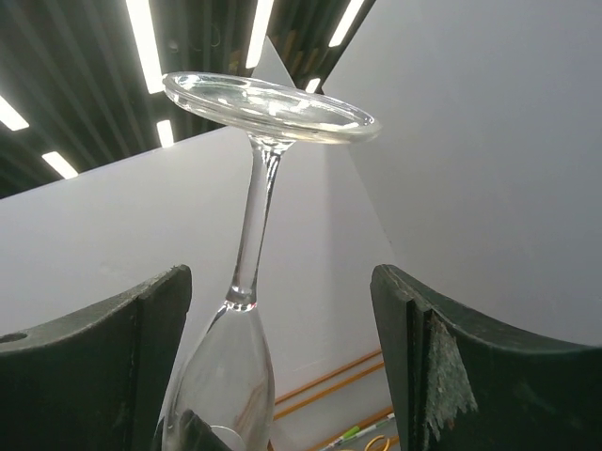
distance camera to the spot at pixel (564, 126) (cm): 49.1
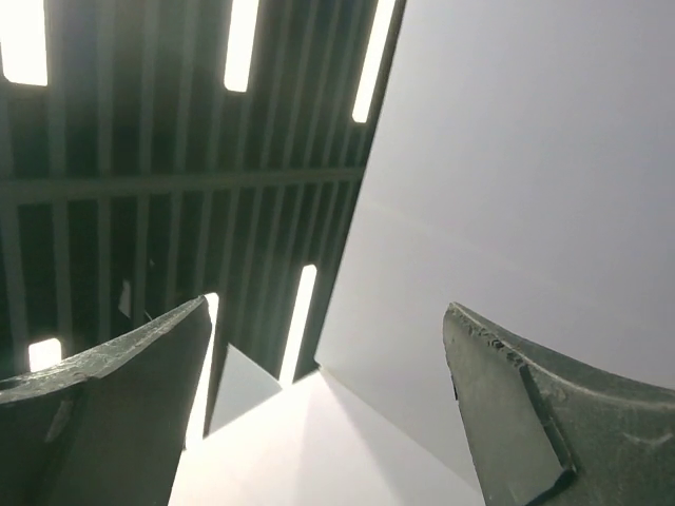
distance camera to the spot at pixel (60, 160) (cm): 138.8
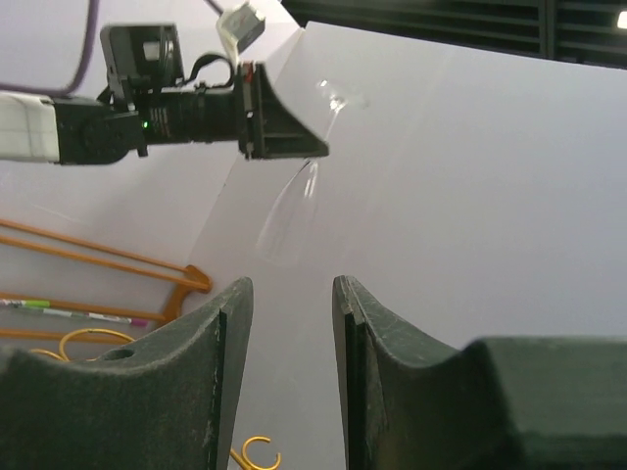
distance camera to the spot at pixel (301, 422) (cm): 73.3
